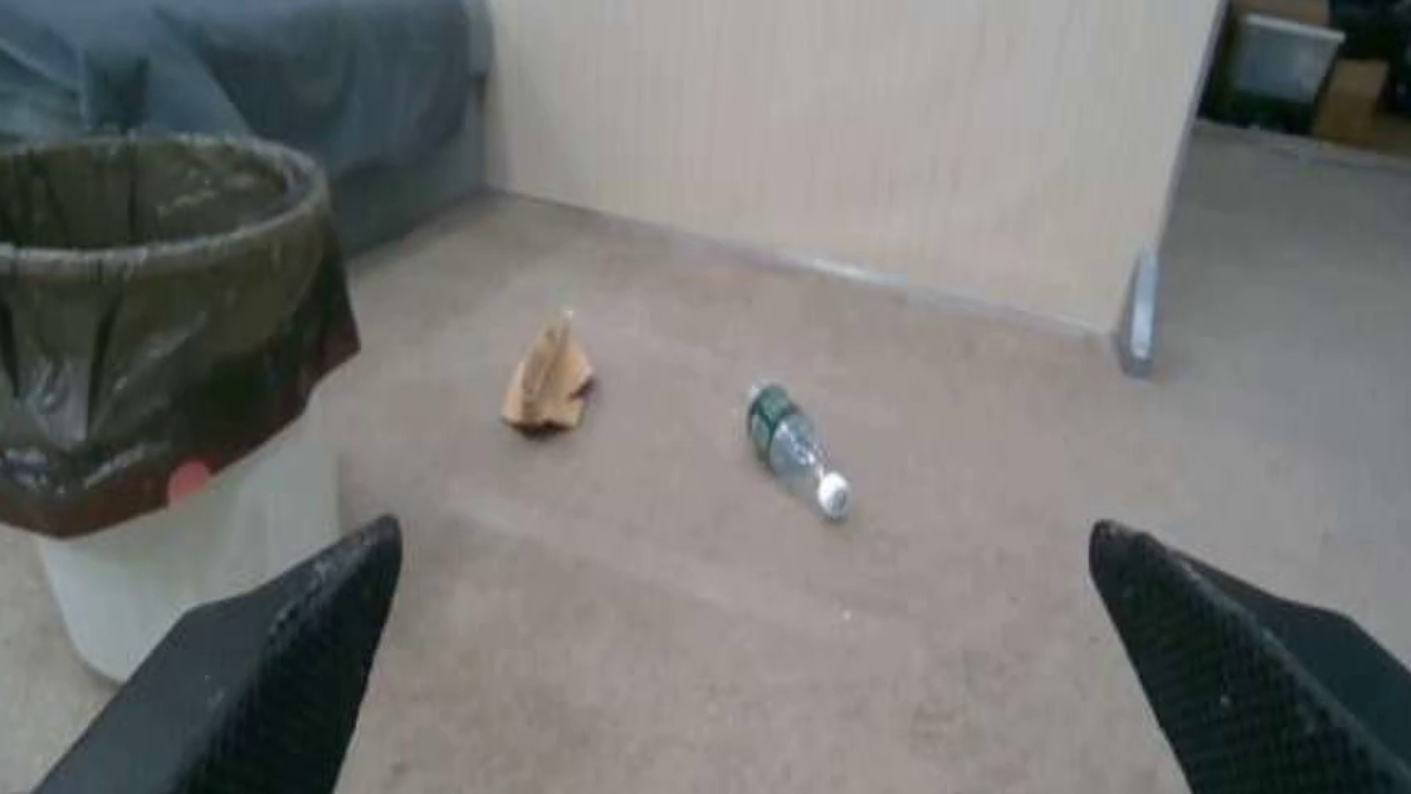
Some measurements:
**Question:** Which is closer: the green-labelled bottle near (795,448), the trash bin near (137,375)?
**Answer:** That would be the trash bin.

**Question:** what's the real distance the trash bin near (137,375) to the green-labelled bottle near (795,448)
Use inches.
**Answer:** About 22.9 inches.

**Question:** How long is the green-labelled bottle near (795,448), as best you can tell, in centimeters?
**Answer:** About 15.3 centimeters, I think.

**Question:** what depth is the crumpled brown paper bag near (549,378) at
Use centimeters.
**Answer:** It's 95.3 centimeters away.

